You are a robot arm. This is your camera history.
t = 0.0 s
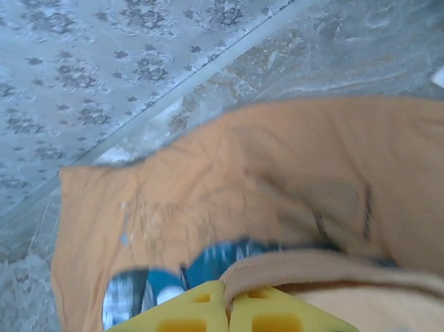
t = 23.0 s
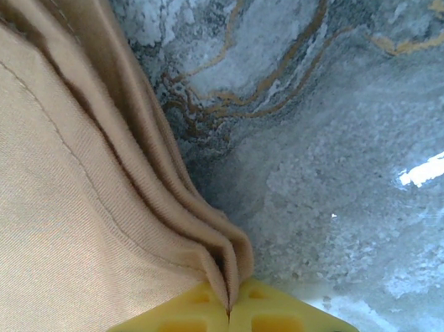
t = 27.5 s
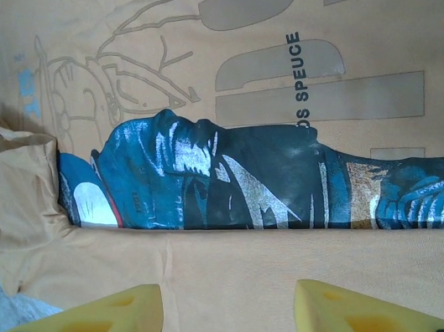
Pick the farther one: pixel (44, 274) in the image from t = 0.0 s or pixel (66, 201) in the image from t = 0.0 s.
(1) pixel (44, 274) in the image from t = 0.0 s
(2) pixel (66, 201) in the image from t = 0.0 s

(1) pixel (44, 274) in the image from t = 0.0 s

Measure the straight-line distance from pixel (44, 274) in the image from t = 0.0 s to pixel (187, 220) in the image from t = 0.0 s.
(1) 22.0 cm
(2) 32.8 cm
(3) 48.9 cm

(2) 32.8 cm

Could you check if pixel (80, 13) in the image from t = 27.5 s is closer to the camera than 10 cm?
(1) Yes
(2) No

(2) No

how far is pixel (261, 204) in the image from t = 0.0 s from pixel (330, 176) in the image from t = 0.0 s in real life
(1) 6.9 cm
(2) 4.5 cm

(1) 6.9 cm

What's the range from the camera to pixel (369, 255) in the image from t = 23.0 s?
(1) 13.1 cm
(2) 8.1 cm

(2) 8.1 cm

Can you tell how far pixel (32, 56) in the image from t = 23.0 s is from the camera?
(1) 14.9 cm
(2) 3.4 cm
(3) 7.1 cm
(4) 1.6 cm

(3) 7.1 cm

